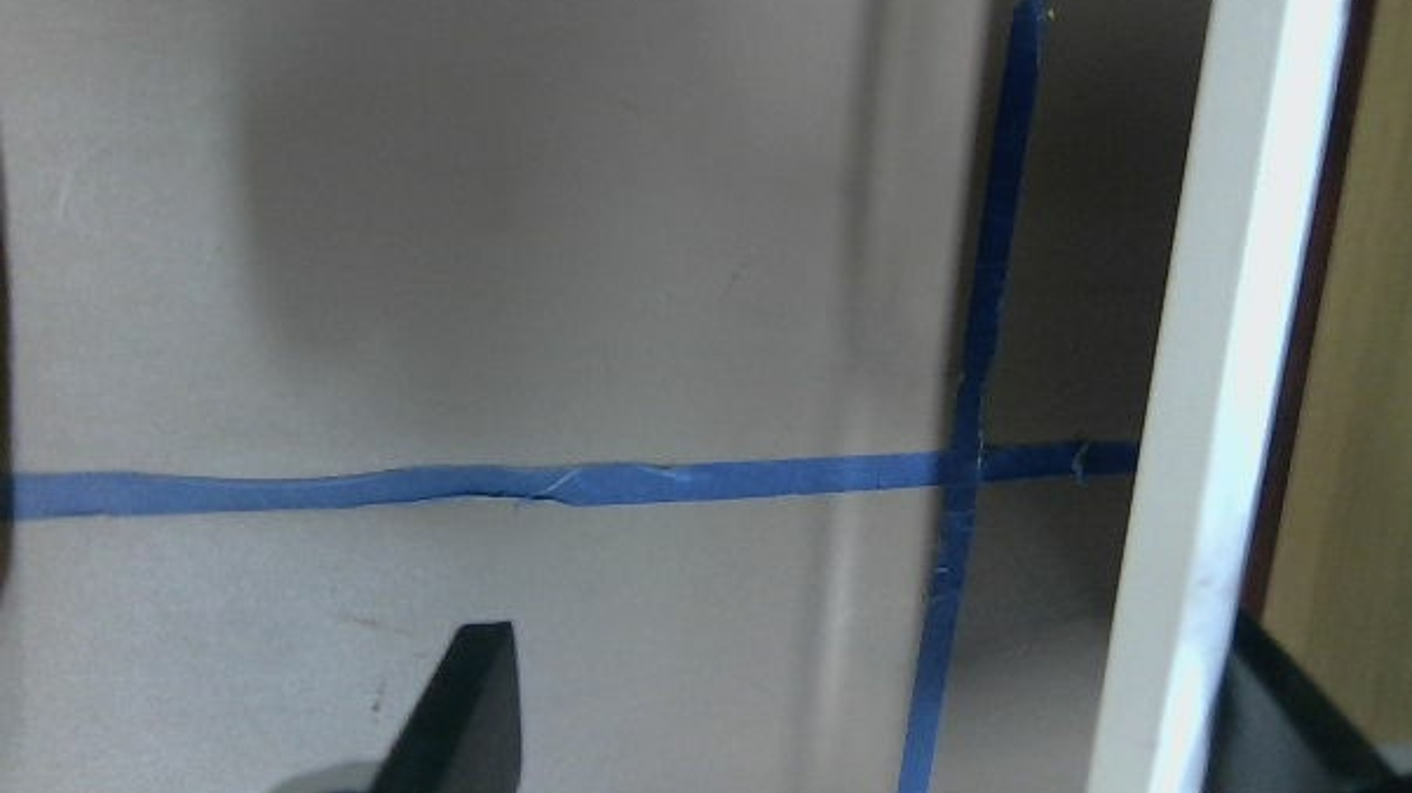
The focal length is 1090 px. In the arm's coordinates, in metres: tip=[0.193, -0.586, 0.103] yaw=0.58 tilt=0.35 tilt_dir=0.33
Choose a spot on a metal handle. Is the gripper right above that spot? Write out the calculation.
Metal handle: at (1241, 270)
Going straight down, the gripper lands at: (658, 407)
Gap right in the image ≈ 0.041 m
Gap up in the image ≈ 0.058 m
Image right, in the arm's axes = (cos(yaw), sin(yaw)) = (cos(0.58), sin(0.58)) = (0.836, 0.548)
Image up, in the arm's axes = (-sin(yaw), cos(yaw)) = (-0.548, 0.836)
Move = gap right × image right + gap up × image up = 0.041 × (0.836, 0.548) + 0.058 × (-0.548, 0.836) = (0.002, 0.071) m
Goal = tip + move = (0.193, -0.586) + (0.002, 0.071) = (0.195, -0.515) m
Length of the move = √(0.002² + 0.071²) = 0.071 m
Lined up (within 0.02 m)? 0.071 ≥ 0.02, so no
